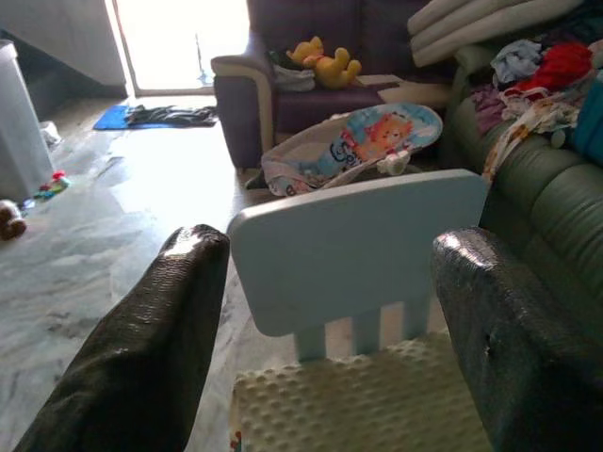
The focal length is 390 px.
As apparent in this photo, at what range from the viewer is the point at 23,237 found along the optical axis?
1.342 metres

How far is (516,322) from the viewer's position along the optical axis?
0.063m

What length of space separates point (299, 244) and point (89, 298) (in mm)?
947

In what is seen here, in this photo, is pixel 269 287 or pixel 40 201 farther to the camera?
pixel 40 201

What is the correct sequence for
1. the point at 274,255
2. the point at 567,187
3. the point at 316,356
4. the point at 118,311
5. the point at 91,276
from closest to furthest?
1. the point at 118,311
2. the point at 274,255
3. the point at 316,356
4. the point at 567,187
5. the point at 91,276

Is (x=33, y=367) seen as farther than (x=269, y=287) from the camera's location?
Yes

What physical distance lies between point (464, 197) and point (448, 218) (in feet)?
0.119

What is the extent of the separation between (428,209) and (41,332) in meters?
1.063

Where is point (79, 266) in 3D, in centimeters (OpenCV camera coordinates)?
(-73.3, 12.6, 123.7)

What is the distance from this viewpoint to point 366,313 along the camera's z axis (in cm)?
55.4

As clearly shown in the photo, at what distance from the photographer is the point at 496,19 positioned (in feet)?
4.244

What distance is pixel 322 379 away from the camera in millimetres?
511

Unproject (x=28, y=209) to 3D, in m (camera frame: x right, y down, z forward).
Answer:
(-1.071, -0.067, 1.475)

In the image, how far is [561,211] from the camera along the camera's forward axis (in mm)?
941

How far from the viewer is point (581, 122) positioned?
0.973 meters

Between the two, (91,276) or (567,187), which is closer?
(567,187)

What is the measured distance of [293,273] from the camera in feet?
1.527

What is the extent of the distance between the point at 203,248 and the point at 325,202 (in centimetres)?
36.4

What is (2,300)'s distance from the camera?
111.6cm

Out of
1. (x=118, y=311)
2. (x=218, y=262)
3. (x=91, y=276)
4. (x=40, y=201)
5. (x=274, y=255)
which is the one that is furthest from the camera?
(x=40, y=201)

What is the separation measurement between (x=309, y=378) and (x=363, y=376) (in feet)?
0.236

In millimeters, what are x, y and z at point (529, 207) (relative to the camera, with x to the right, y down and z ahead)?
(604, -52, 1039)

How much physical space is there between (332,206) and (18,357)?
98.8 centimetres
